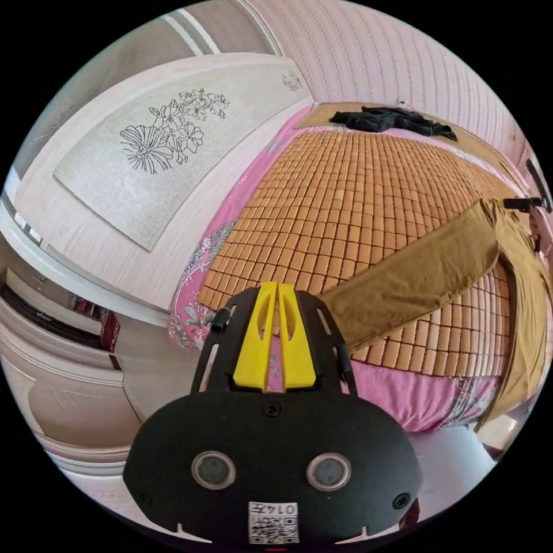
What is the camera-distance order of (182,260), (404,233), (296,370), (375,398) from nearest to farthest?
(296,370), (375,398), (404,233), (182,260)

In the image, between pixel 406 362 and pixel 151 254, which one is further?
pixel 151 254

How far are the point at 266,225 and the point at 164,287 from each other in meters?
0.34

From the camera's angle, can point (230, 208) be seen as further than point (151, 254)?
Yes

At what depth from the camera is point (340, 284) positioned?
29.3cm

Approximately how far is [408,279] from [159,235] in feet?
1.91

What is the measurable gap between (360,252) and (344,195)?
180 millimetres

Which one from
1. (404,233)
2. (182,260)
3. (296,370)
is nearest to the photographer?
(296,370)

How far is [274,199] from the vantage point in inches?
17.19

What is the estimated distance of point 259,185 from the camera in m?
0.48

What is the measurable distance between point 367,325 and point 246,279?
26.5cm

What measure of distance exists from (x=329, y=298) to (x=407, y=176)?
46.7 centimetres

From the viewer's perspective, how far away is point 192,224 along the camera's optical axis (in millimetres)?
428

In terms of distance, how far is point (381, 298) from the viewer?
0.26m

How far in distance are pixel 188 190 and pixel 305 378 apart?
51.0cm

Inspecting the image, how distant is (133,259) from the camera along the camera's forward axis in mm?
307

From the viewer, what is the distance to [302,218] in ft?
1.24

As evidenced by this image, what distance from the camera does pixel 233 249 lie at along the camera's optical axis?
408mm

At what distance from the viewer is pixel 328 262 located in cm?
31.8

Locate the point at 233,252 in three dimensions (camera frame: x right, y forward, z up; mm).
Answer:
(-118, 406, 76)

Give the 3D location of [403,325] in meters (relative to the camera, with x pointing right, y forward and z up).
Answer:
(0.218, 0.227, -0.076)

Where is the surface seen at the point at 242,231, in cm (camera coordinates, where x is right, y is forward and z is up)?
(-9.8, 42.3, 13.6)

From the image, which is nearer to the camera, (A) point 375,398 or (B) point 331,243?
(A) point 375,398
